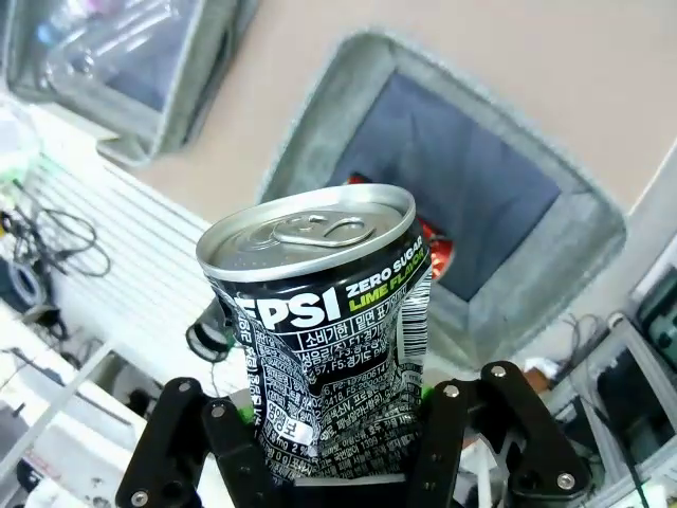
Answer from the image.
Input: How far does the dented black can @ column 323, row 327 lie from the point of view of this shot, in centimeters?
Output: 10 cm.
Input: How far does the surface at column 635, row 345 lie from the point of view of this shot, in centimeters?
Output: 102 cm.
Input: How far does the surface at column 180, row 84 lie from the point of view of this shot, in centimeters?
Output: 29 cm.
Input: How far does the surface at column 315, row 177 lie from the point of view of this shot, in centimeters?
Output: 38 cm.
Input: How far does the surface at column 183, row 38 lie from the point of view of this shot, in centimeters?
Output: 34 cm.
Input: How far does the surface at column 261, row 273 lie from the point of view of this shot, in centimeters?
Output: 9 cm.
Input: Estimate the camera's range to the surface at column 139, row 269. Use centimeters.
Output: 68 cm.
